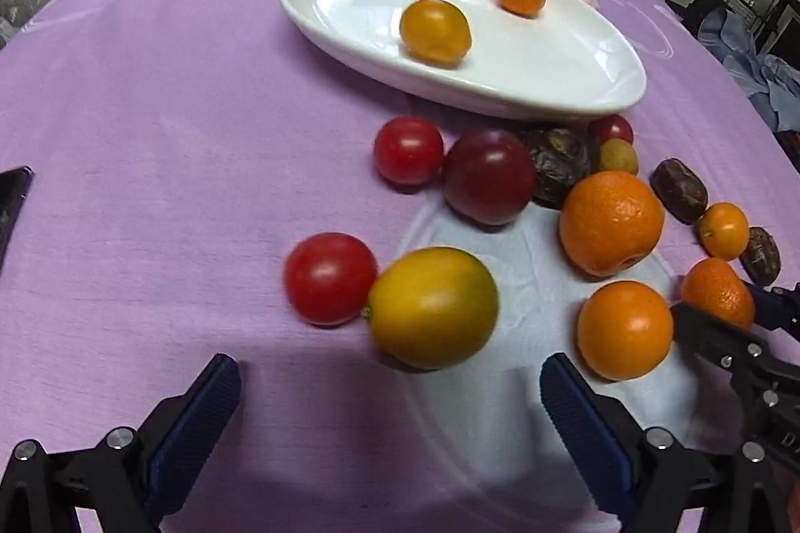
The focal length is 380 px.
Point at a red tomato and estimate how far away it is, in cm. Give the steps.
Pixel: (330, 278)
Edges: (308, 323), (346, 234)
Size in the image = sqrt((346 - 308)**2 + (323 - 234)**2) = 97 px
Actual size ~ 3.0 cm
Distance from the camera = focal length * actual size / size in the image = 380 * 3.0 / 97 = 11.8 cm
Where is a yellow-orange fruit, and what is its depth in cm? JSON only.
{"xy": [434, 32], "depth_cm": 17.9}
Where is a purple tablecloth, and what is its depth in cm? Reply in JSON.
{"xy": [146, 124], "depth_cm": 16.3}
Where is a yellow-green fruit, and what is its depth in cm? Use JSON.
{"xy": [433, 307], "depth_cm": 10.4}
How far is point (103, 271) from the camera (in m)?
0.125
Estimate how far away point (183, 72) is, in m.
0.185
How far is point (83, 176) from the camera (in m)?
0.144
